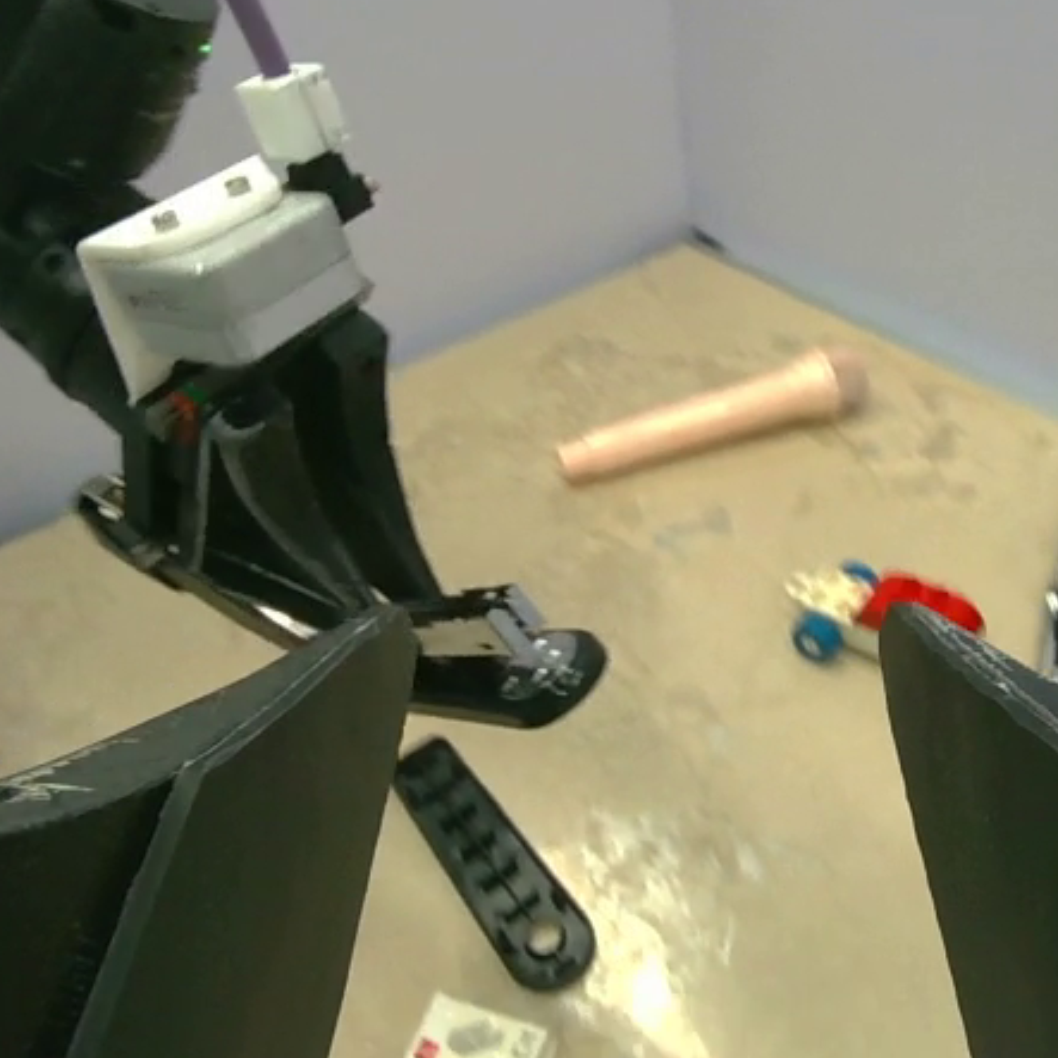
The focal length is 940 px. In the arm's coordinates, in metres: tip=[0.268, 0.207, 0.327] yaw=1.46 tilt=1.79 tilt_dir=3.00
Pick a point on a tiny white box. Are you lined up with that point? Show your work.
Tiny white box: pixel (459, 1035)
Spot straight below the gripper: below the image
Offset right in the image ≈ -0.113 m
Offset up in the image ≈ 0.065 m
Image right, in the arm's axes = (cos(yaw), sin(yaw)) = (cos(1.46), sin(1.46)) = (0.111, 0.994)
Image up, in the arm's axes = (-sin(yaw), cos(yaw)) = (-0.994, 0.111)
Move = offset right * image right + offset up * image up = -0.113 * (0.111, 0.994) + 0.065 * (-0.994, 0.111) = (-0.077, -0.105) m
Target = tip + move = (0.268, 0.207) + (-0.077, -0.105) = (0.191, 0.102) m
Distance to move = sqrt((-0.077)^2 + (-0.105)^2) = 0.130 m
Lined up (within 0.02 m)? 0.130 >= 0.02, so no
